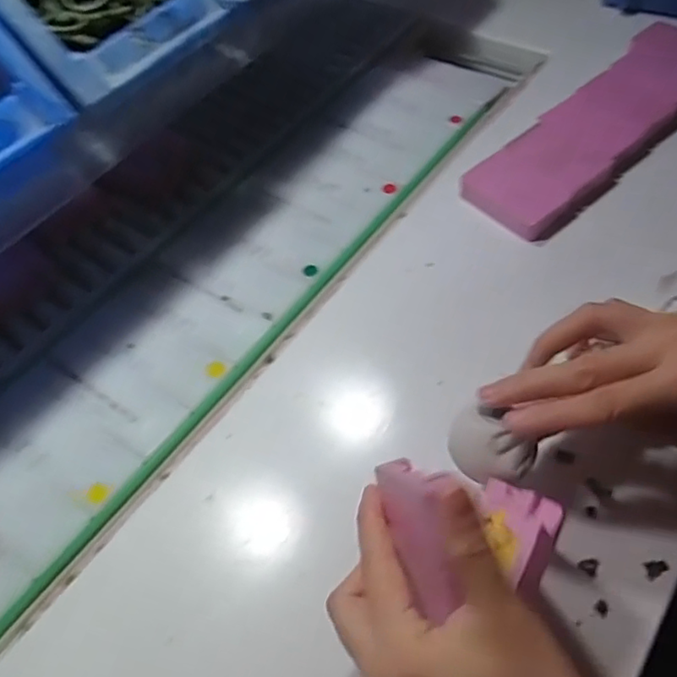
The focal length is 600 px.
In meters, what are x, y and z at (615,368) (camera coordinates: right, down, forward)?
(0.122, 0.013, 0.257)

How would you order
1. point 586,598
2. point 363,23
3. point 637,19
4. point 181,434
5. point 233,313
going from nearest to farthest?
point 586,598 < point 181,434 < point 233,313 < point 637,19 < point 363,23

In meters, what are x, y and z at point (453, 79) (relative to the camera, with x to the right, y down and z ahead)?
(0.101, -0.226, 0.520)

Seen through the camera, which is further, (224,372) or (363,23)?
(363,23)

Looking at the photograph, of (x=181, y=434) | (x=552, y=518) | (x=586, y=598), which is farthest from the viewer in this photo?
(x=181, y=434)

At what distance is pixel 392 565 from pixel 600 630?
0.383ft

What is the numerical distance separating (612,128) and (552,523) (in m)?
0.337

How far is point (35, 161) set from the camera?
33.9 cm

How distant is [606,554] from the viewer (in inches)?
11.46

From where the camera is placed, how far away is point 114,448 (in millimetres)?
355

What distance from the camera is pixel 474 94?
0.502 metres

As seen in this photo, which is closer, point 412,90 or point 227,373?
point 227,373

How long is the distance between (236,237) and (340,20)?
286 millimetres

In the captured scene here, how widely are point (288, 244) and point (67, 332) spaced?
160 millimetres

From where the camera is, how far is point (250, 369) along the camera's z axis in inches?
15.12

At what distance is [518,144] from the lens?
44.0 cm

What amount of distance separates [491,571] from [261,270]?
275 mm

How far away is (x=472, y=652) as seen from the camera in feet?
0.655

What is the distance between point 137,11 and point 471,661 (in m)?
0.369

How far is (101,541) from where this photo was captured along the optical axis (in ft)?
1.106

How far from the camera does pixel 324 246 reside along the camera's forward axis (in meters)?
0.430

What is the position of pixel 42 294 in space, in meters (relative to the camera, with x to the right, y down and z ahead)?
(-0.209, -0.031, 0.441)

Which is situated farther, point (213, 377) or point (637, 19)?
point (637, 19)
